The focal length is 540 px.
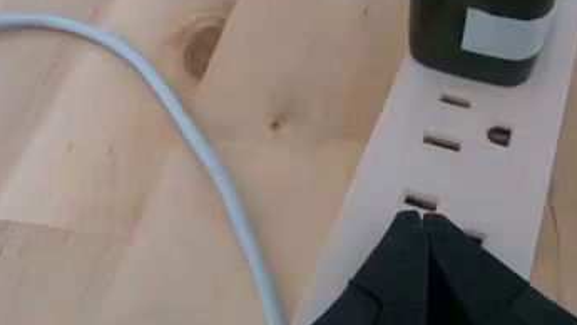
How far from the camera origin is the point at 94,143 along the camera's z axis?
0.531 ft

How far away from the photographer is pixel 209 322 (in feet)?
0.428

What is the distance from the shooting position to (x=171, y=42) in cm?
17.7

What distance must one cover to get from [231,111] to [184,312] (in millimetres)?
58

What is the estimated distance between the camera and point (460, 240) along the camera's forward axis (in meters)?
0.089

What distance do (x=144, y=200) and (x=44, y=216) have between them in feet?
0.085

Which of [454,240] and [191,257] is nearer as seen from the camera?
[454,240]

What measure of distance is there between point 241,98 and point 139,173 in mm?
35

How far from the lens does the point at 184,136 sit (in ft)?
0.519

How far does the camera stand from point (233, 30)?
177 mm

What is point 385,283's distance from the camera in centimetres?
7.4

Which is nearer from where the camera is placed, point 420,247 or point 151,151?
point 420,247

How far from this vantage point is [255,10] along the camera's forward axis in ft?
0.592

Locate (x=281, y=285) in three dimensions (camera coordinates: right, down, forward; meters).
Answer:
(-0.001, 0.029, 0.132)

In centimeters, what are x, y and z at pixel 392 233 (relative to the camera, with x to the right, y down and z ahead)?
(1.8, 1.3, 9.5)

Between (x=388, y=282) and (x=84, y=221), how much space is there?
100 mm

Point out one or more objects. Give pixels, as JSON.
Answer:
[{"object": "power strip", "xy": [479, 163]}]
